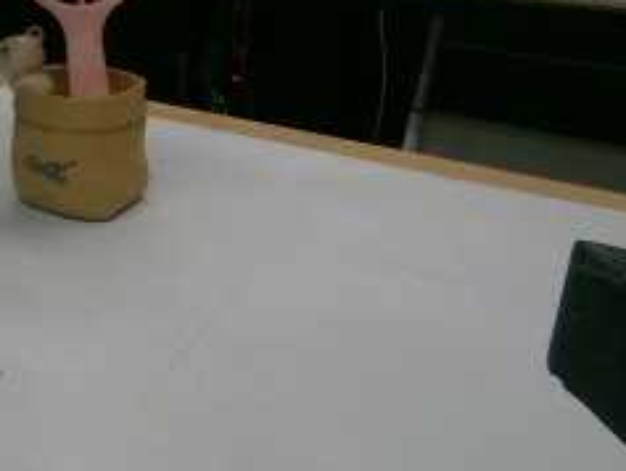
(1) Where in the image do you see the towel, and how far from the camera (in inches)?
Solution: no towel in view
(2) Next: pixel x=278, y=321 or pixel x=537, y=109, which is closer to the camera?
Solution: pixel x=278, y=321
